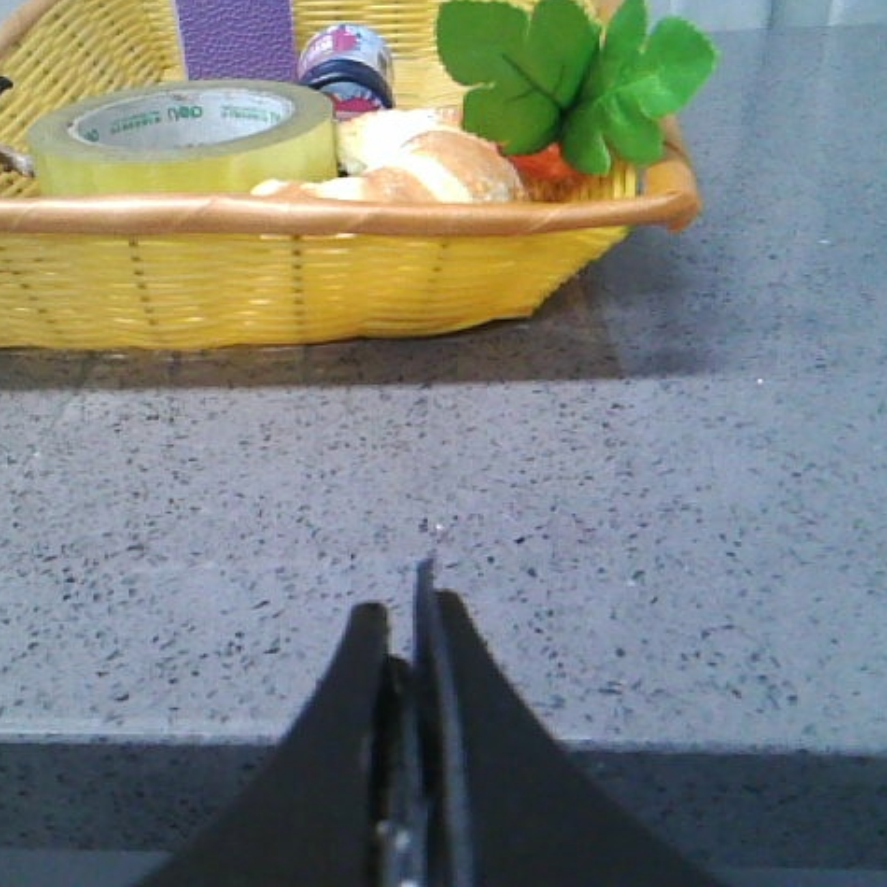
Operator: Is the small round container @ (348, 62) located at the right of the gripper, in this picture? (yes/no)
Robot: No.
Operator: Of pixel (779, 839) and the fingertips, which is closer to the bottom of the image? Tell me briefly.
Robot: Pixel (779, 839) is nearer the bottom of the image than the fingertips.
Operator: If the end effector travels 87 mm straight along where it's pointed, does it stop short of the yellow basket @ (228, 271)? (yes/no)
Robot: Yes.
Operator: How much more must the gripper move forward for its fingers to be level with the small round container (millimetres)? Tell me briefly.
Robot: Something like 349 mm.
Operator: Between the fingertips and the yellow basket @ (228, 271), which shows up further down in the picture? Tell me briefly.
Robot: In the picture, the fingertips appear further down.
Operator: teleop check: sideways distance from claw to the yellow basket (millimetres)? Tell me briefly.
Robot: Just about 51 mm left.
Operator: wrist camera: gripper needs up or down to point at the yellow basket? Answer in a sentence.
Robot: The gripper should go up.
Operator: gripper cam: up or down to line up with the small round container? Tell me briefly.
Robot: In the picture, up.
